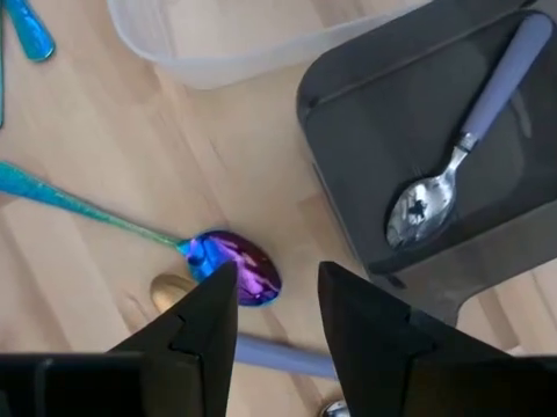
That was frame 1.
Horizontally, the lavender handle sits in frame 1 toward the right.
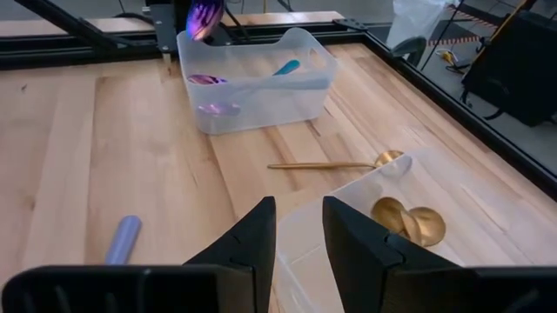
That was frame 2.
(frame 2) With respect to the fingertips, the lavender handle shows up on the left side of the frame.
